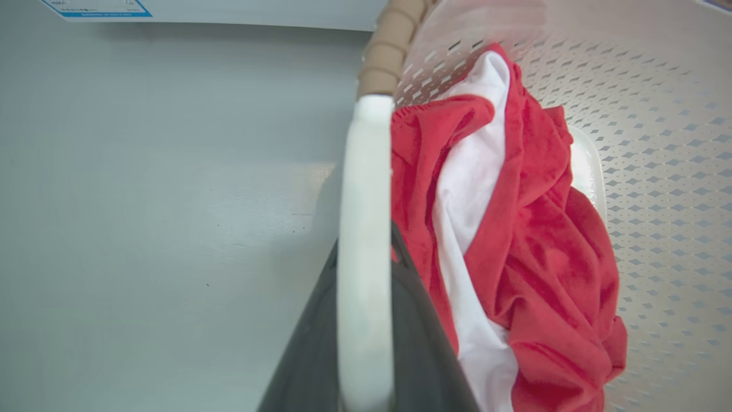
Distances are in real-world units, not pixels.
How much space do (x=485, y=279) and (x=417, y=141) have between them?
2.91 inches

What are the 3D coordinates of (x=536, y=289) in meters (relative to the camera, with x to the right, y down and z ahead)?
(0.086, 0.036, 0.140)

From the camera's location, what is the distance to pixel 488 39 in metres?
0.139

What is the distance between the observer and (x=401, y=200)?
0.432ft

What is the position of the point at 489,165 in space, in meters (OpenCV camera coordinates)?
(0.063, -0.027, 0.142)

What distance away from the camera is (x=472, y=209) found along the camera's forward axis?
139 millimetres

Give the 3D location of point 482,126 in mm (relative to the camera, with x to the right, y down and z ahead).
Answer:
(56, -45, 135)

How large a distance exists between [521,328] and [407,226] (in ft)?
0.240

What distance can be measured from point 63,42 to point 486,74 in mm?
291

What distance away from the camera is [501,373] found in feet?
0.451

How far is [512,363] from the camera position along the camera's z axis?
137 millimetres

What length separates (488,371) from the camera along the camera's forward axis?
0.138 m

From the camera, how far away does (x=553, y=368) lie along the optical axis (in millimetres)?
129

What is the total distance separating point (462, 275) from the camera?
128 mm

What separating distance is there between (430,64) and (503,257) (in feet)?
0.332

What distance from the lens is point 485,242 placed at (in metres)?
0.137

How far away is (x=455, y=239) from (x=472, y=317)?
37 mm
